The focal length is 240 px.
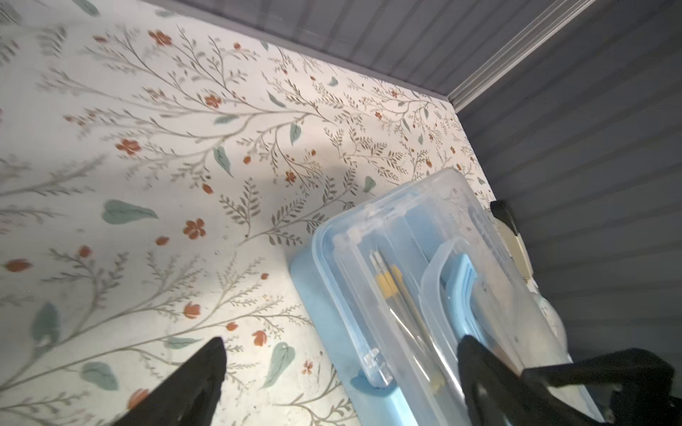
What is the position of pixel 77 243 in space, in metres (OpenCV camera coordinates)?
(-0.177, 0.019, 0.160)

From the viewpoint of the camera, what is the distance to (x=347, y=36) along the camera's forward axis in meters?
0.412

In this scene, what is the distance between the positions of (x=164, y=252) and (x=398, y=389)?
0.190 metres

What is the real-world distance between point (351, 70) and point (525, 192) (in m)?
0.488

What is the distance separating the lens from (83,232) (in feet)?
0.536

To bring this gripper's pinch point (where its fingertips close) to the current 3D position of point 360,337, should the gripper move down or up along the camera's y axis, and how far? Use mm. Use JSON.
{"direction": "down", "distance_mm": 26}

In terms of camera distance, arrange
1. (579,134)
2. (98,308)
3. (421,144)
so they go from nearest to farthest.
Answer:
1. (98,308)
2. (421,144)
3. (579,134)

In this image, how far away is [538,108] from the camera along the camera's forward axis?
53.9cm

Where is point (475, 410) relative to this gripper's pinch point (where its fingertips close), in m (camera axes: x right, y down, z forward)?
(0.047, 0.013, -0.011)

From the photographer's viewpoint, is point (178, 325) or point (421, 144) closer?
point (178, 325)

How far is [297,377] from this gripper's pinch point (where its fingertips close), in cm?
13.9

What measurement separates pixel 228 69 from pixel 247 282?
0.229 m

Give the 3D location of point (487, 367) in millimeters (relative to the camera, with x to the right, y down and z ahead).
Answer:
(47, 46, 76)

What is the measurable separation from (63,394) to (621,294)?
2.543ft

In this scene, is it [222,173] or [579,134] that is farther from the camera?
[579,134]

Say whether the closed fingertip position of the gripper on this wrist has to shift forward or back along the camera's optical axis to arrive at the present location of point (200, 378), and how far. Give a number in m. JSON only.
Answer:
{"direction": "back", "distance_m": 0.017}

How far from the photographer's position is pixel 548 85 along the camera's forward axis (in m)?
0.522

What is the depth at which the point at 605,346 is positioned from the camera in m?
0.485

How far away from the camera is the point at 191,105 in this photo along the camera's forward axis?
0.238 m

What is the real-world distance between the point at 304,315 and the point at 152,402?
167 millimetres

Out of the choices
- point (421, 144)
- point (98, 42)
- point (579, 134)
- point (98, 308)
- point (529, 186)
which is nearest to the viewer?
point (98, 308)

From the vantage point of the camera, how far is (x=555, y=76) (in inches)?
20.19

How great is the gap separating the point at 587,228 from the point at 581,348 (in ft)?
0.802

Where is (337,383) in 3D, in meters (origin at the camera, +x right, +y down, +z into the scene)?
(-0.003, 0.146, 0.218)

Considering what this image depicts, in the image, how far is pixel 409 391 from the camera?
0.140 m

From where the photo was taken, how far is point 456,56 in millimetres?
540

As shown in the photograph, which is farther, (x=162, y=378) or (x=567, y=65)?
(x=567, y=65)
